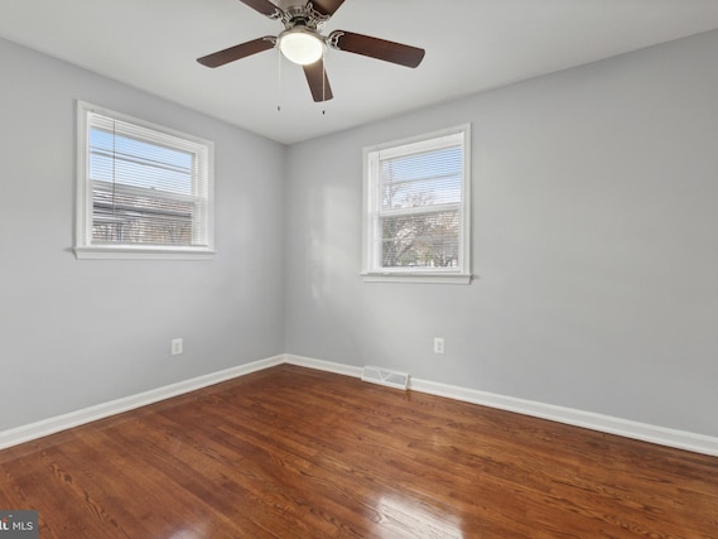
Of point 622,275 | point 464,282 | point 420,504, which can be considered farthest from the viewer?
point 464,282

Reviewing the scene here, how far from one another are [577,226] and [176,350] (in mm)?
3254

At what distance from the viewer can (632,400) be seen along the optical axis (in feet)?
7.53

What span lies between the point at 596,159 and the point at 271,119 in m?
2.66

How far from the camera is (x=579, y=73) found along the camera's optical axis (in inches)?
96.8

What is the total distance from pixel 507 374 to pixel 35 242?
3357mm

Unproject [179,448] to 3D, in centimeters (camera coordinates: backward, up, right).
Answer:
(-211, -107, -107)

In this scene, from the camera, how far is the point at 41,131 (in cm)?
225

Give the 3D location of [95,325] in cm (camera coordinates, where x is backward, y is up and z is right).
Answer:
(-250, -39, -188)

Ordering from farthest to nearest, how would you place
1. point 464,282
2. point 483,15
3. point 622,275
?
point 464,282, point 622,275, point 483,15

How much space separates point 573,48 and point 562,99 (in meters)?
0.33

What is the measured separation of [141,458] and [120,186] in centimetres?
190

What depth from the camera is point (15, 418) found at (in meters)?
2.15

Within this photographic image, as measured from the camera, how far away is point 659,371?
87.7 inches

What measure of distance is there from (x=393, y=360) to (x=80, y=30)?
10.5 feet

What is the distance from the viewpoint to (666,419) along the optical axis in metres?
2.21

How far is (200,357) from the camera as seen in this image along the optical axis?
3186mm

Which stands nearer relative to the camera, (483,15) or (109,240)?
(483,15)

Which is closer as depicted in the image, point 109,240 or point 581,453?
point 581,453

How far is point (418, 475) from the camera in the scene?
73.3 inches

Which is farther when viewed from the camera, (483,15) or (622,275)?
(622,275)

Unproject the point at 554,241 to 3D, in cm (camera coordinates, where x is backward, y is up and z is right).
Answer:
(-255, 20, 139)

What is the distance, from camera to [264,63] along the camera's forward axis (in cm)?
241
